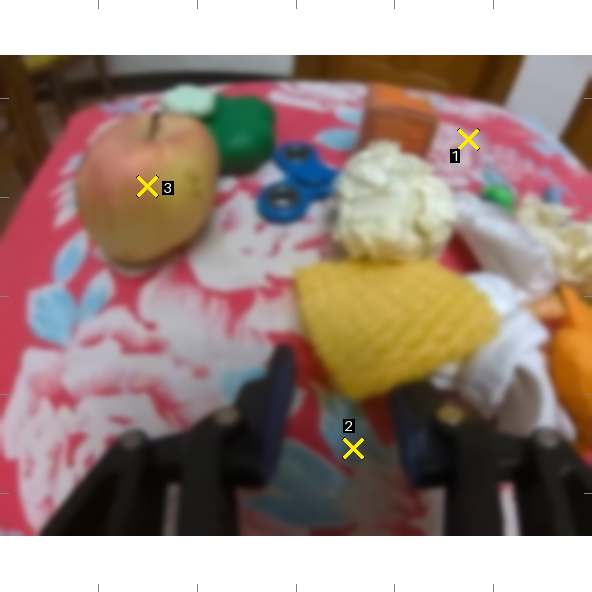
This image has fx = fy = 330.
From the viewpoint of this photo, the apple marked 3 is 11.4 cm away.
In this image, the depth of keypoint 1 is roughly 24.3 cm.
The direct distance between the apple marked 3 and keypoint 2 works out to 12.7 cm.
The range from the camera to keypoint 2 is 11.5 cm.
